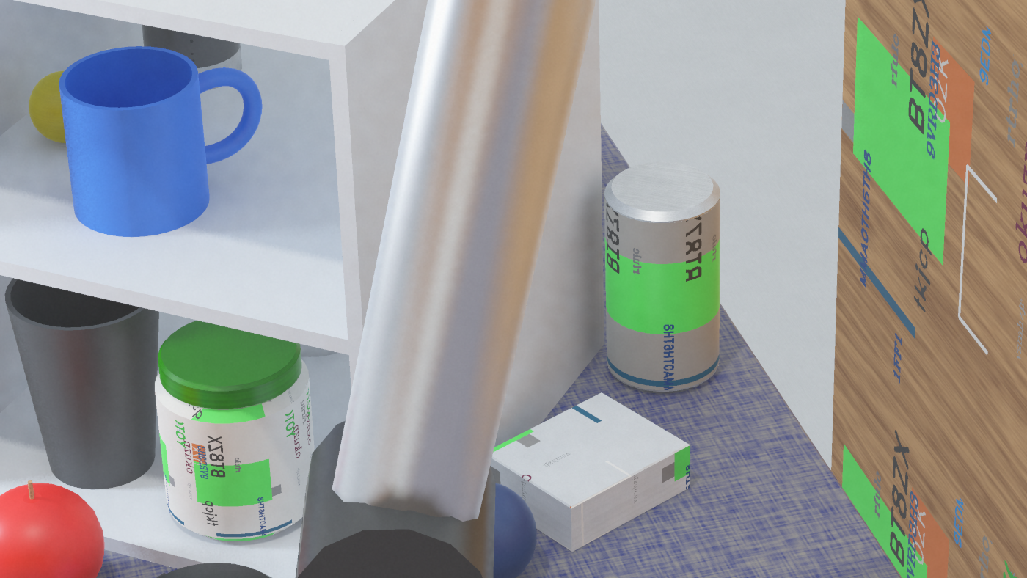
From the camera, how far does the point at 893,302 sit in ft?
6.982

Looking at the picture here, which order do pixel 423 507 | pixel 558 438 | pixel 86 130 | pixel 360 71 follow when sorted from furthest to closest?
pixel 558 438 > pixel 86 130 > pixel 360 71 > pixel 423 507

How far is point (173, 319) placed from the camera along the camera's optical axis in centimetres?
186.3

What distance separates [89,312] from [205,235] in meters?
0.137

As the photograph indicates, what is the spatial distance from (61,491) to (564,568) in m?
0.270

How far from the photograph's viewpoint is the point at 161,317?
6.118ft

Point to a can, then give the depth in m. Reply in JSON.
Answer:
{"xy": [662, 276], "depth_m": 1.748}

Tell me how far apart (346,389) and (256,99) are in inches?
8.53

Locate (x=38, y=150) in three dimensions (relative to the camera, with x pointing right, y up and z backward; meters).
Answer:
(-0.263, 0.076, -1.706)

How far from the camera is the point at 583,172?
1754mm

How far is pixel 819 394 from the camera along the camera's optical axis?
302.4 cm

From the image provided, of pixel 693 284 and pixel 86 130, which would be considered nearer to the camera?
pixel 86 130

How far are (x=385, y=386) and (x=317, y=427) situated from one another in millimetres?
468

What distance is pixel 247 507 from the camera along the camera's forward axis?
64.88 inches

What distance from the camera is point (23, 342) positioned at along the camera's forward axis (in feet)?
5.464

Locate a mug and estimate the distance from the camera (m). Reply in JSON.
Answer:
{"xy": [144, 138], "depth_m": 1.593}

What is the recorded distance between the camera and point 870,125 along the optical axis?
2113 mm

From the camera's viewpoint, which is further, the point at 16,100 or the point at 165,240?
the point at 16,100

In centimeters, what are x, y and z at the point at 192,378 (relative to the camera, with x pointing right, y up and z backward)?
(-16.8, -4.7, -162.0)
